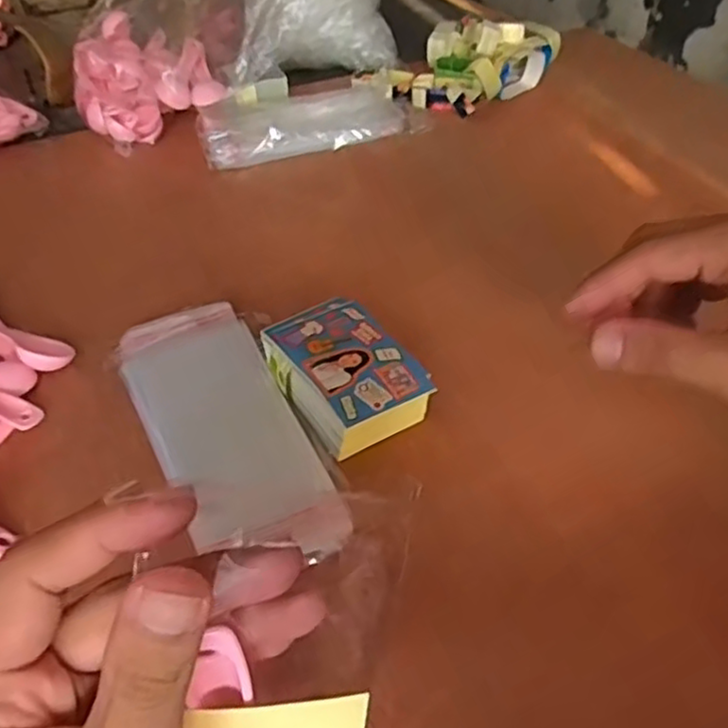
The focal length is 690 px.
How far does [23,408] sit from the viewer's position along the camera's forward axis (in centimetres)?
43.6

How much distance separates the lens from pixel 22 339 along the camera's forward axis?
1.538ft

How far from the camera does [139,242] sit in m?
0.611

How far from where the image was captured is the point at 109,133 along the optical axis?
0.725 m

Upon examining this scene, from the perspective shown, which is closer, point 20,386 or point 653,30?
point 20,386

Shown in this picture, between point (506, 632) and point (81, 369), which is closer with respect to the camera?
point (506, 632)

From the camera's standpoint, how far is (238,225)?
62.9 cm

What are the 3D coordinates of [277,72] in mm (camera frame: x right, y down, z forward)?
(-99, -333, 786)

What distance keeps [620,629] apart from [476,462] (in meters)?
0.119

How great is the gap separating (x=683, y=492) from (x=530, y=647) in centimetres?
11.6

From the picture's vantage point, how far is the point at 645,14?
1546 mm

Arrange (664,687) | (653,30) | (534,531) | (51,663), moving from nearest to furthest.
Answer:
(51,663)
(664,687)
(534,531)
(653,30)

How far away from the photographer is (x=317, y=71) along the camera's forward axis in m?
0.899

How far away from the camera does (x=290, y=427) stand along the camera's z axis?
42.2cm

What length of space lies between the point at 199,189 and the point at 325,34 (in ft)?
0.992

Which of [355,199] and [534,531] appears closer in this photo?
[534,531]

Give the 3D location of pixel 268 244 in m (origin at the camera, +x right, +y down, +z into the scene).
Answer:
(-0.085, -0.106, 0.608)

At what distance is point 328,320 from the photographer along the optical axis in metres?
0.445

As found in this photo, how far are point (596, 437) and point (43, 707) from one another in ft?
1.032

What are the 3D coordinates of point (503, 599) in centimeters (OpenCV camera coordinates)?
(6.9, 11.7, 34.1)

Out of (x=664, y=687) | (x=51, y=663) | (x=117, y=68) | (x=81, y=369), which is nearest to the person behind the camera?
(x=51, y=663)

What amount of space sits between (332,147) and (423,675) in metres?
0.545

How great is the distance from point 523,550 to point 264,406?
0.179 metres
